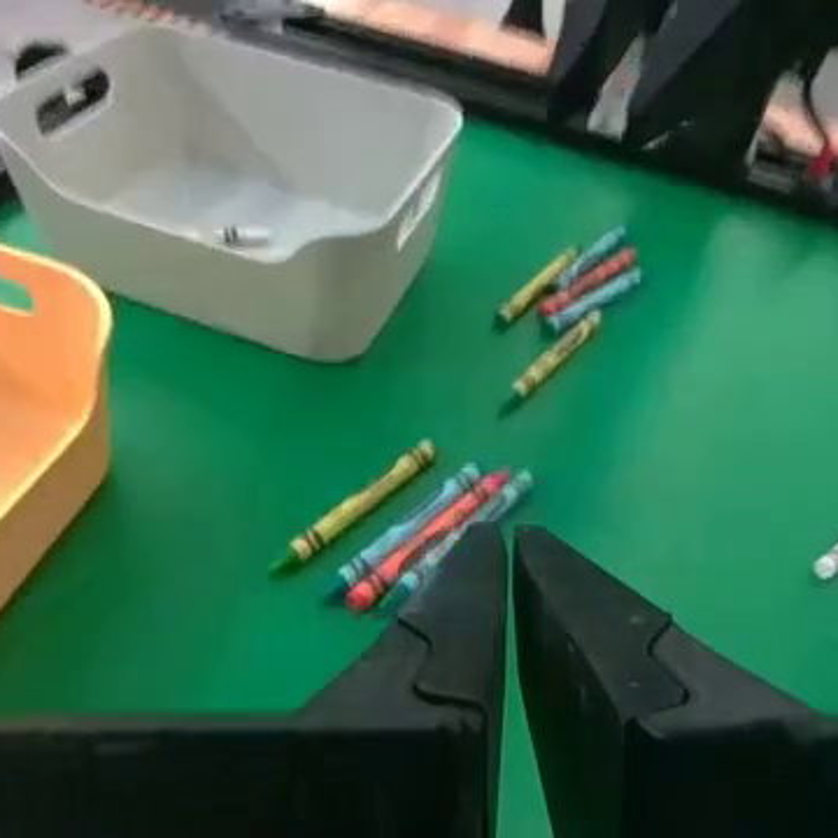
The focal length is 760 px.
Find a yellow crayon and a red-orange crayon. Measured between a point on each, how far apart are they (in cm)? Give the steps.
Yellow crayon: at (354, 508), depth ≈ 30.3 cm
Red-orange crayon: at (380, 580), depth ≈ 28.3 cm
Difference in the image plane ≈ 2.8 cm
Depth difference = 30.3 − 28.3 = 2.0 cm
Distance = √(difference in the image plane² + depth difference²) = √(2.8² + 2.0²) = 3.4 cm
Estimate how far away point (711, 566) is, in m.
0.313
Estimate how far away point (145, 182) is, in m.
0.439
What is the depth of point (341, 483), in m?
0.319
